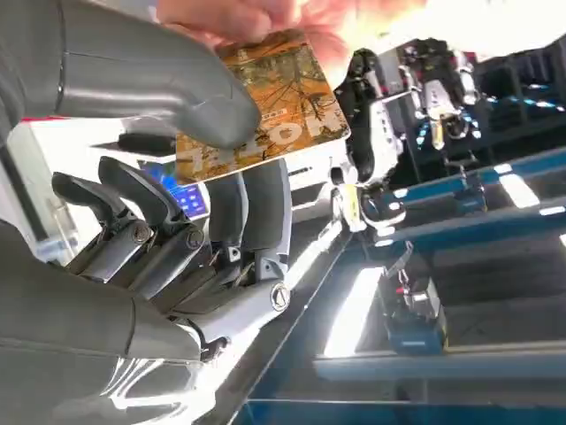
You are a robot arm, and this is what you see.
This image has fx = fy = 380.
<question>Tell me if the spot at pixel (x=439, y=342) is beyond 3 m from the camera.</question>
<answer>No.</answer>
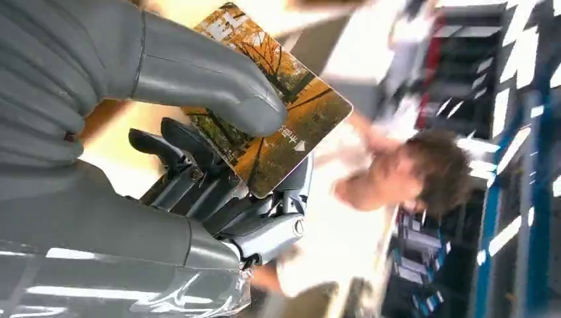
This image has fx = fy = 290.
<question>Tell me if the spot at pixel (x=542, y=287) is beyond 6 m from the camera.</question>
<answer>No.</answer>
